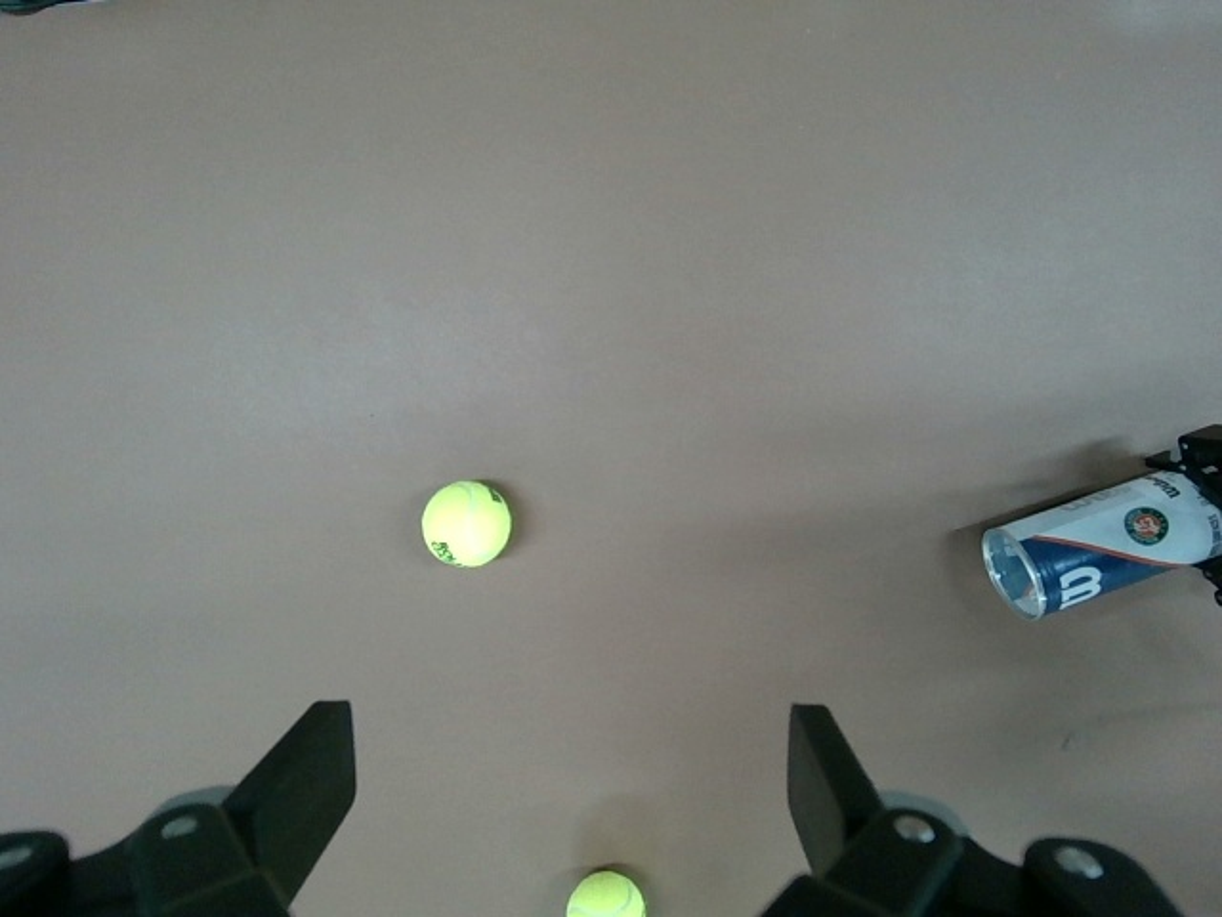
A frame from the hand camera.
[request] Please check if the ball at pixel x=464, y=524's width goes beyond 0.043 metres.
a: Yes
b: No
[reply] a: Yes
